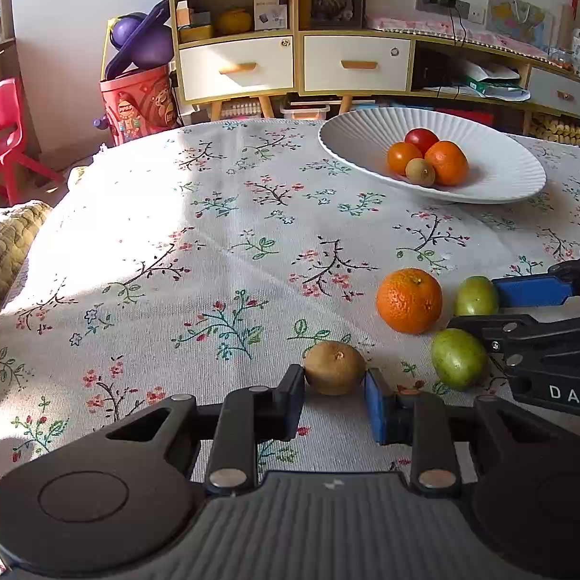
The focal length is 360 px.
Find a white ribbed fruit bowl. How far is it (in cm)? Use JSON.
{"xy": [504, 173], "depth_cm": 28.9}
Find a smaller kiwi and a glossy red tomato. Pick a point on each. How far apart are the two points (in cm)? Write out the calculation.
Smaller kiwi: pixel (419, 170), depth ≈ 27.3 cm
Glossy red tomato: pixel (422, 138), depth ≈ 30.0 cm
Gap across the image ≈ 4.5 cm
Depth gap = 30.0 - 27.3 = 2.7 cm
Total distance = sqrt(gap across the image^2 + depth gap^2) = sqrt(4.5^2 + 2.7^2) = 5.2 cm
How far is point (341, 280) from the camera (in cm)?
21.2
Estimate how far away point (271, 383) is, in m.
0.163
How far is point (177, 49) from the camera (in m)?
0.805
